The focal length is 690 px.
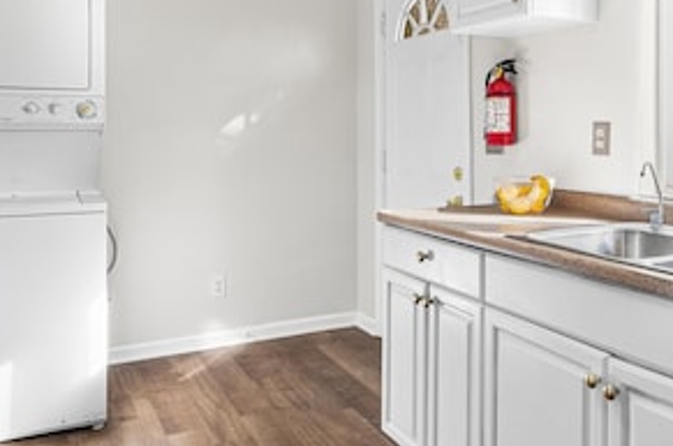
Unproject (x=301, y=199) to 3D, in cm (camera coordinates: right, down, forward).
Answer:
(-20, -15, 409)

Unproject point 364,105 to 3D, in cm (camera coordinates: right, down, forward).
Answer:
(17, -72, 409)

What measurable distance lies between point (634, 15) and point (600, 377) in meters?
1.25

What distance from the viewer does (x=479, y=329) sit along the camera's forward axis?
2070 millimetres

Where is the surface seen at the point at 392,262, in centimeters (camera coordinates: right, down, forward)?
(20, 13, 253)

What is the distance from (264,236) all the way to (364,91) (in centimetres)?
104

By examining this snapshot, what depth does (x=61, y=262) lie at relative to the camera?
283 cm

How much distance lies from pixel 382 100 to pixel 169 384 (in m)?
1.85

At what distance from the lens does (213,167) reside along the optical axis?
3.85 metres

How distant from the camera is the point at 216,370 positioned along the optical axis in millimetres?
3610

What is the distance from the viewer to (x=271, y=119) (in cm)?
396

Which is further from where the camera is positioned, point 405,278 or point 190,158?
point 190,158

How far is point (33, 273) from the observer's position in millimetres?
2789

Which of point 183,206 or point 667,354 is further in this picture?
point 183,206

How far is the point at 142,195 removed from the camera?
3687 millimetres

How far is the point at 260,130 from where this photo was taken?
12.9 feet

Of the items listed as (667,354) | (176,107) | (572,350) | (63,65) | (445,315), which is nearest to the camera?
(667,354)

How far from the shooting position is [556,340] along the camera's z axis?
69.3 inches

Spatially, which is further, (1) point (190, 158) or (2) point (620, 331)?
(1) point (190, 158)

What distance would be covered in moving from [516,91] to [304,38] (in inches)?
63.6

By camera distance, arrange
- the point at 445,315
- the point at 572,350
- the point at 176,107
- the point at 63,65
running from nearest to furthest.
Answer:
the point at 572,350, the point at 445,315, the point at 63,65, the point at 176,107

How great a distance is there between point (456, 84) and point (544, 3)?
1055 millimetres

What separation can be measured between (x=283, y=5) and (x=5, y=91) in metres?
1.65
